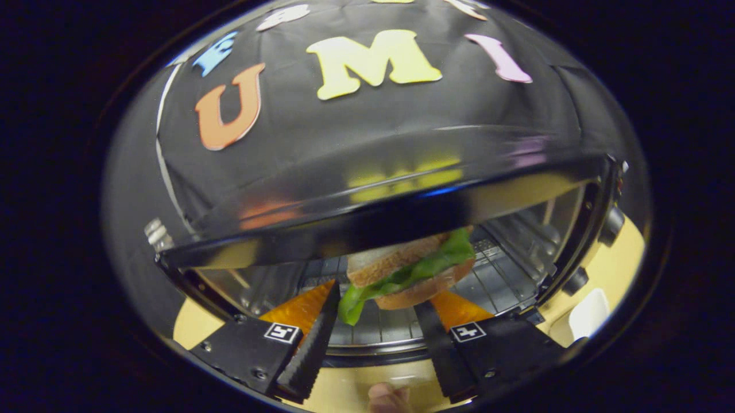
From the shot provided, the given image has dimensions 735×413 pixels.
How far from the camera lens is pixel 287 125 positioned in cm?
42.0

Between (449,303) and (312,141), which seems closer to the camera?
(449,303)

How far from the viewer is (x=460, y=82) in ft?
1.169

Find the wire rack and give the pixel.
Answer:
(506,275)

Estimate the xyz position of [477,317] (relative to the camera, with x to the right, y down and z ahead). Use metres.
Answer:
(0.062, 0.070, 0.076)

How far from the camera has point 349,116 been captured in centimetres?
41.7

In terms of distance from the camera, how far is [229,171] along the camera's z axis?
46.2cm

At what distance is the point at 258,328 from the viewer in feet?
0.203

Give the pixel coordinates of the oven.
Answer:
[372,195]

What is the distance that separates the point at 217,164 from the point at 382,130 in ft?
1.807

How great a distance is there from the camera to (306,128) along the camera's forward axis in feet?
1.399

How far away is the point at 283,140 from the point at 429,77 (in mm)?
457

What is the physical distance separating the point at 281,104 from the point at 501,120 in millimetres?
654

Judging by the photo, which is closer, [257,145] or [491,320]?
[491,320]

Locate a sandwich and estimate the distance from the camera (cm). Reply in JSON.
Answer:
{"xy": [411, 270], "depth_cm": 9.9}

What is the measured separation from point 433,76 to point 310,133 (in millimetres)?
392

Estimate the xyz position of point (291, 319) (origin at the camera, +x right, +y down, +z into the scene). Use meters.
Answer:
(-0.046, 0.074, 0.085)

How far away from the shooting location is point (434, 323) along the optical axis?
0.081 metres

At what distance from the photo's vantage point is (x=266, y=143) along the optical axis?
437 mm

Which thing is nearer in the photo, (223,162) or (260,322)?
(260,322)
